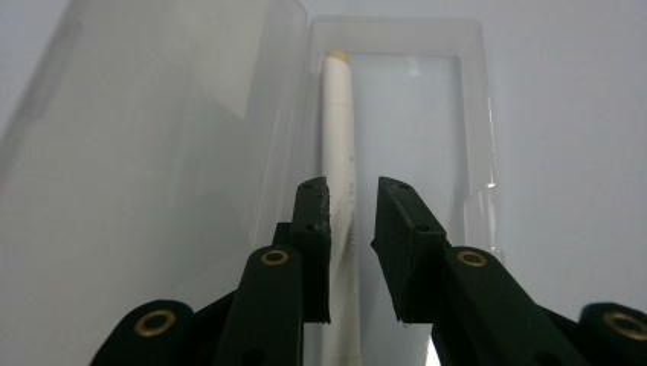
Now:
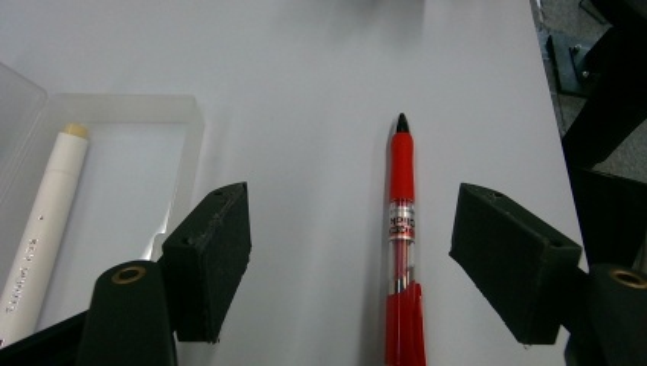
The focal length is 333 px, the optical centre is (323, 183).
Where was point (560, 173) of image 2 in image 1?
out of view
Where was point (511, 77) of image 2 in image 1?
out of view
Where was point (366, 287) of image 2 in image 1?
out of view
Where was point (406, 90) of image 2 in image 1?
out of view
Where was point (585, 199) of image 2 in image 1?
out of view
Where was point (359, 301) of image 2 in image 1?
out of view
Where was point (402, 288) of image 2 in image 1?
out of view
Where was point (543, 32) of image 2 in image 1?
out of view
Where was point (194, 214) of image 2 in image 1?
on the gripper
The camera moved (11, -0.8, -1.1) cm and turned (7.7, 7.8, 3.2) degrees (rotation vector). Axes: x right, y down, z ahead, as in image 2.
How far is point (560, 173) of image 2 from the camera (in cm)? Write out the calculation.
Same point in image 1: out of view, so can't triangulate
Estimated depth ~ 17.3 cm
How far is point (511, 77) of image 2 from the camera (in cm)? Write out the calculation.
Same point in image 1: out of view, so can't triangulate
Estimated depth ~ 20.5 cm
